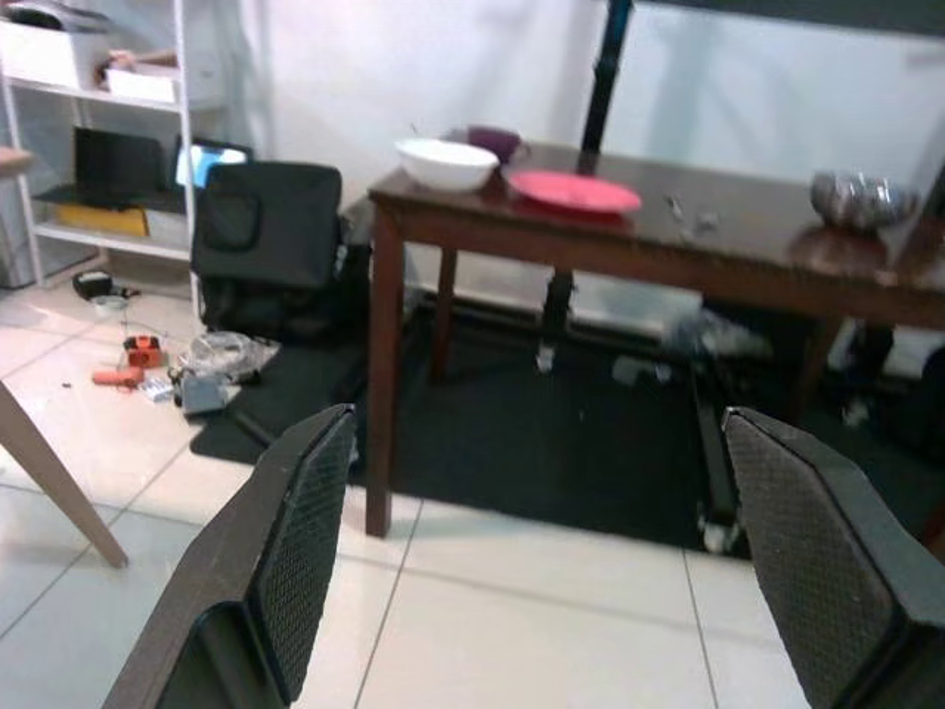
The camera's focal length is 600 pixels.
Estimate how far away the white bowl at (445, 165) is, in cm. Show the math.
Physical size ≈ 13.4 cm
Edge pixels: (400, 159), (491, 173)
Size in the image = √((491 − 400)² + (173 − 159)²) = 92 px
Distance from the camera = focal length × physical size ÷ size in the image = 600 × 13.4 ÷ 92 = 87.4 cm
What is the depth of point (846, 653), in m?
0.073
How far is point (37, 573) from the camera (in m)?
0.963
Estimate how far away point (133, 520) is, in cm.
107.1
